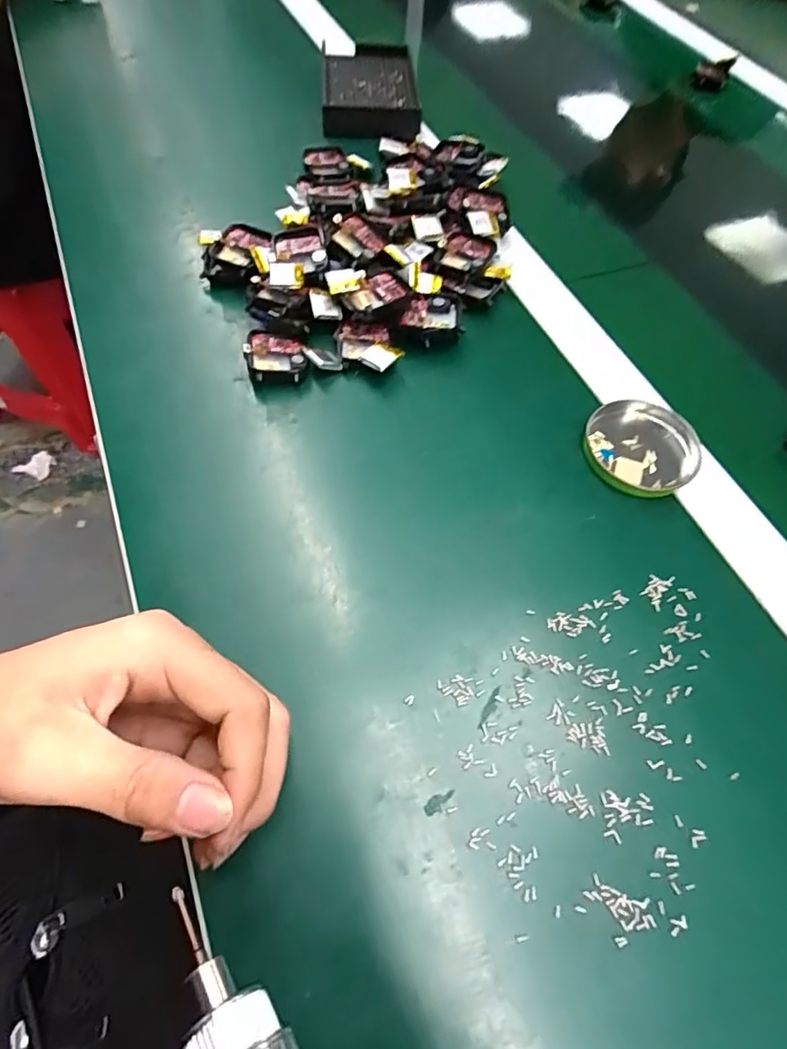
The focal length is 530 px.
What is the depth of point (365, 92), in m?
0.488
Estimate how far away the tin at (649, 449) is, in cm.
31.9
